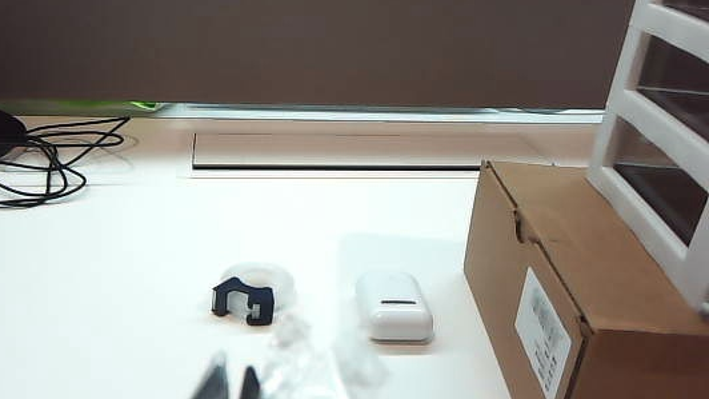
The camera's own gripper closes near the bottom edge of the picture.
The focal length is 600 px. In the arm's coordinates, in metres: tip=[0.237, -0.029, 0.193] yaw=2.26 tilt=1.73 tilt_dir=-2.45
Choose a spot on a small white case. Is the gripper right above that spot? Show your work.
Small white case: pixel (395, 304)
Going straight down, the gripper lands: below the image
Gap right in the image ≈ 0.074 m
Gap up in the image ≈ 0.234 m
Image right, in the arm's axes = (cos(yaw), sin(yaw)) = (cos(2.26), sin(2.26)) = (-0.636, 0.772)
Image up, in the arm's axes = (-sin(yaw), cos(yaw)) = (-0.772, -0.636)
Move = gap right · image right + gap up · image up = 0.074 · (-0.636, 0.772) + 0.234 · (-0.772, -0.636) = (-0.228, -0.092) m
Goal = tip + move = (0.237, -0.029) + (-0.228, -0.092) = (0.009, -0.121) m
Distance to move = √((-0.228)² + (-0.092)²) = 0.246 m
Lined up (within 0.02 m)? 0.246 ≥ 0.02, so no
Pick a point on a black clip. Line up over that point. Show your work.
Black clip: pixel (243, 299)
Going straight down, the gripper lands: below the image
Gap right in the image ≈ -0.019 m
Gap up in the image ≈ 0.254 m
Image right, in the arm's axes = (cos(yaw), sin(yaw)) = (cos(2.26), sin(2.26)) = (-0.636, 0.772)
Image up, in the arm's axes = (-sin(yaw), cos(yaw)) = (-0.772, -0.636)
Move = gap right · image right + gap up · image up = -0.019 · (-0.636, 0.772) + 0.254 · (-0.772, -0.636) = (-0.184, -0.176) m
Goal = tip + move = (0.237, -0.029) + (-0.184, -0.176) = (0.053, -0.205) m
Distance to move = √((-0.184)² + (-0.176)²) = 0.255 m
Lined up before moving (within 0.02 m)? 0.255 ≥ 0.02, so no
